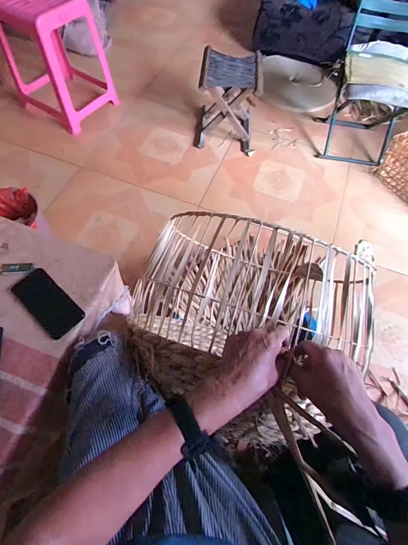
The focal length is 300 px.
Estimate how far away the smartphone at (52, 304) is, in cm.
64.9
